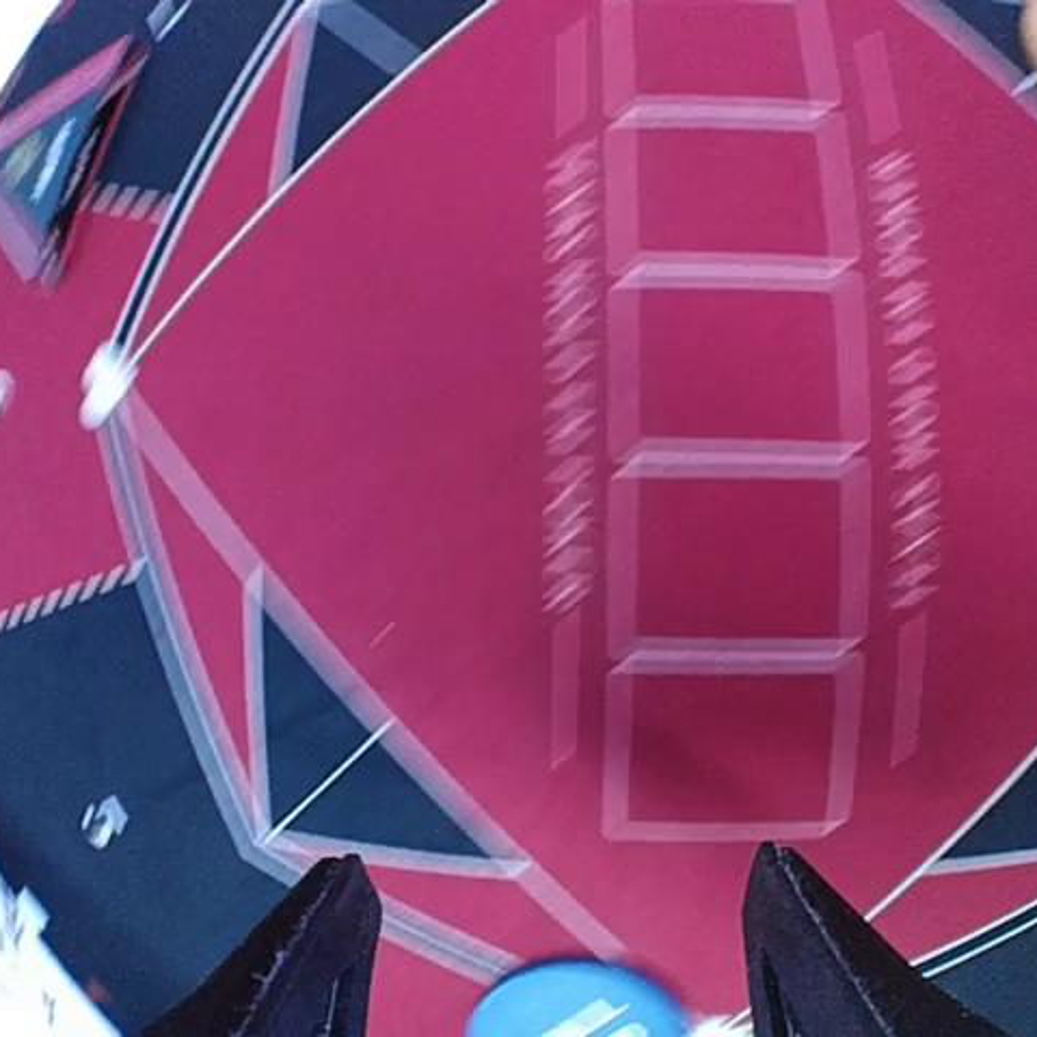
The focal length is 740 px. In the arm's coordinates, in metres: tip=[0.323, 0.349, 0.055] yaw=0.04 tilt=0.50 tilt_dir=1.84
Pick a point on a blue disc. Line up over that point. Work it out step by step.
Blue disc: at (558, 999)
Going straight down, the gripper lands at: (582, 789)
Error right in the image ≈ -0.006 m
Error up in the image ≈ -0.050 m
Image right, in the arm's axes = (cos(yaw), sin(yaw)) = (cos(0.04), sin(0.04)) = (0.999, 0.040)
Image up, in the arm's axes = (-sin(yaw), cos(yaw)) = (-0.040, 0.999)
Move = error right · image right + error up · image up = -0.006 · (0.999, 0.040) + (-0.050) · (-0.040, 0.999) = (-0.004, -0.050) m
New position = tip + move = (0.323, 0.349) + (-0.004, -0.050) = (0.319, 0.299) m
Distance to move = √((-0.004)² + (-0.050)²) = 0.050 m
Lined up before moving (within 0.02 m)? 0.050 ≥ 0.02, so no
